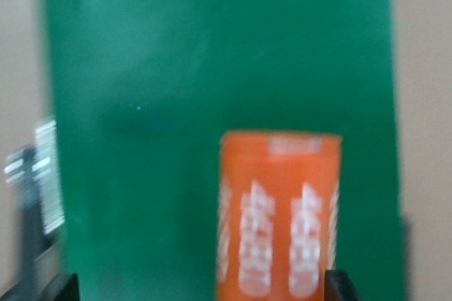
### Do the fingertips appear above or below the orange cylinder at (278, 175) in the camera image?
below

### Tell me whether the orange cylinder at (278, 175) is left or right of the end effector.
right

